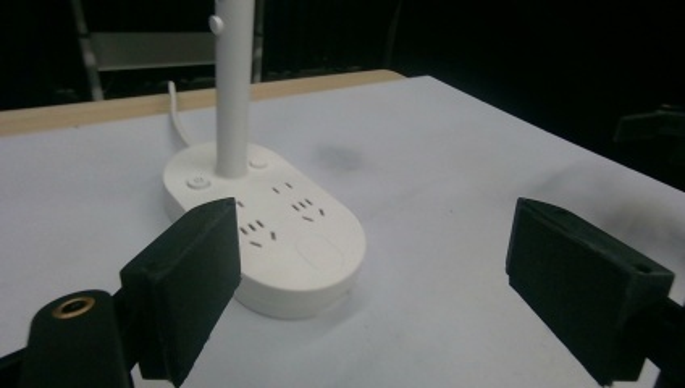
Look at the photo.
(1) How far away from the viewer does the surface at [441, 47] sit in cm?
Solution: 133.8
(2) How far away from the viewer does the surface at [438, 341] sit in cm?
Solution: 22.7
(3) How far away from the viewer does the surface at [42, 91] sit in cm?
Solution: 144.7
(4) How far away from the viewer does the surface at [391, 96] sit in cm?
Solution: 56.0
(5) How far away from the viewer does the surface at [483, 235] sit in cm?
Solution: 32.4
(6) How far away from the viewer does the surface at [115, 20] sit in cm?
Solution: 147.8
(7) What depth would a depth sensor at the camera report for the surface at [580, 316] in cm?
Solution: 7.4
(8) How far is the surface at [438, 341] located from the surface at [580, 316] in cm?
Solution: 16.9
